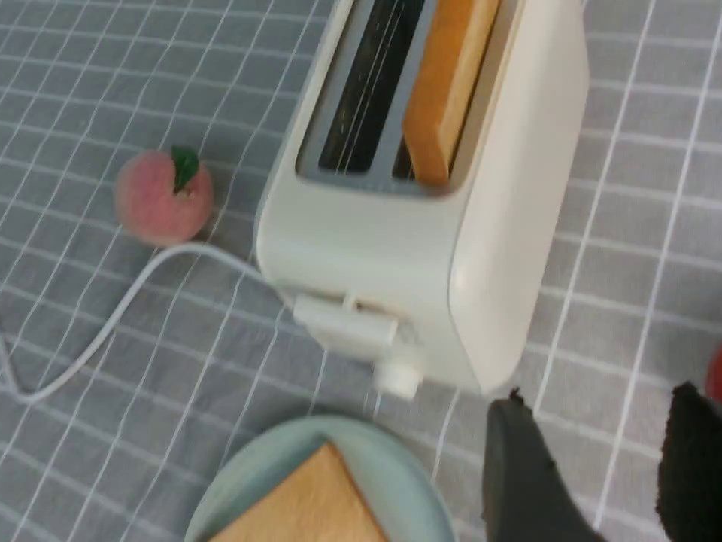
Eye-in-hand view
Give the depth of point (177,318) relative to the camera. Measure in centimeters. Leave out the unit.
55
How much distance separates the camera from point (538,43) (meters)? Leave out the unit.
0.33
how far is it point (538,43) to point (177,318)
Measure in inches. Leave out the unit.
14
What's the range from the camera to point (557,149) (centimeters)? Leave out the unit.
40
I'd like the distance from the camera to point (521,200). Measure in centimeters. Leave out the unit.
33
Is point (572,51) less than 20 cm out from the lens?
No
